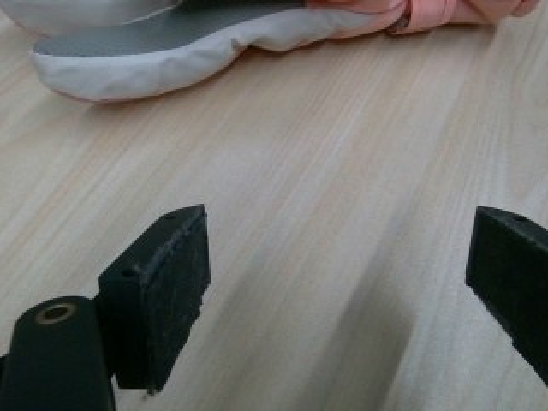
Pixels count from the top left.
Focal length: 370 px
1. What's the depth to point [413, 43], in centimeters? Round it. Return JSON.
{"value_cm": 17}
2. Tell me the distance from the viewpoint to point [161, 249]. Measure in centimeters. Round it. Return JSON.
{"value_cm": 7}
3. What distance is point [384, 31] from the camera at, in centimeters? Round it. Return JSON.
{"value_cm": 17}
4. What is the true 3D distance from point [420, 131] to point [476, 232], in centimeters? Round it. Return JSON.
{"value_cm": 7}
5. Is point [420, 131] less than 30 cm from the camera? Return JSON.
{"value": true}
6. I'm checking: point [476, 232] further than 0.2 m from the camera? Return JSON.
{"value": false}
